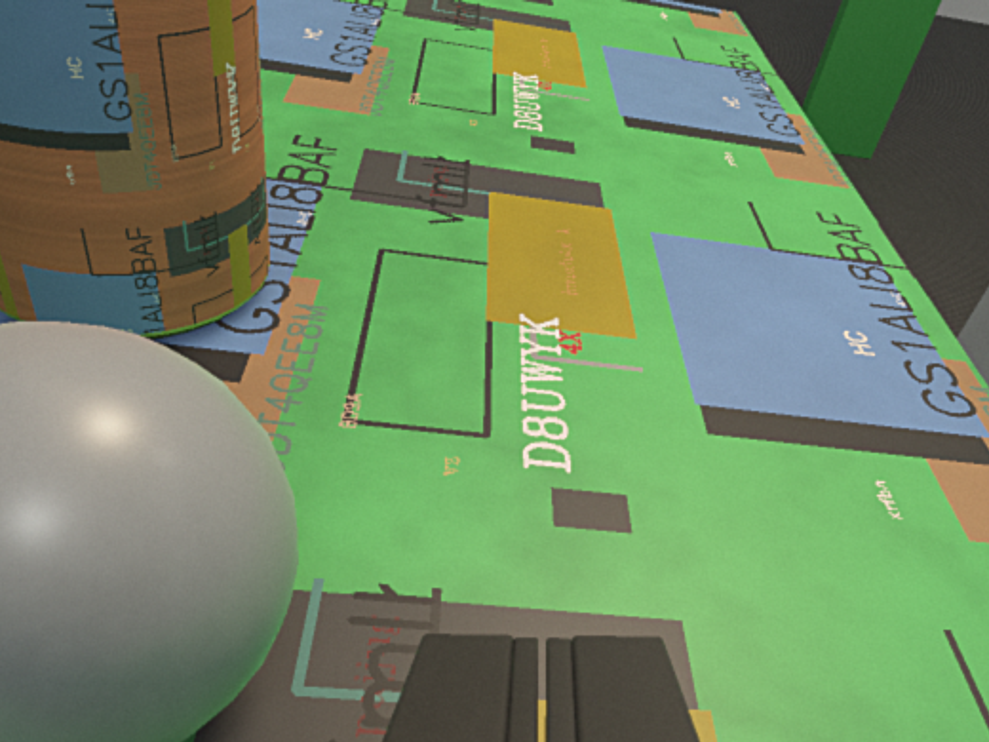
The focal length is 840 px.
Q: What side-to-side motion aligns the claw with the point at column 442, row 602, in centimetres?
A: 2.0cm left
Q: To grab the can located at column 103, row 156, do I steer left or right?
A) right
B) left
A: B)
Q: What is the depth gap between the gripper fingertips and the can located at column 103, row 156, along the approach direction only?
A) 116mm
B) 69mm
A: A)
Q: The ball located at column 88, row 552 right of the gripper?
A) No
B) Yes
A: A)
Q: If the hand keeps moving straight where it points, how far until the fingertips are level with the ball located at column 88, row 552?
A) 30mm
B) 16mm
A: B)
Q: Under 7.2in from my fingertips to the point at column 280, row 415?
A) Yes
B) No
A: A)
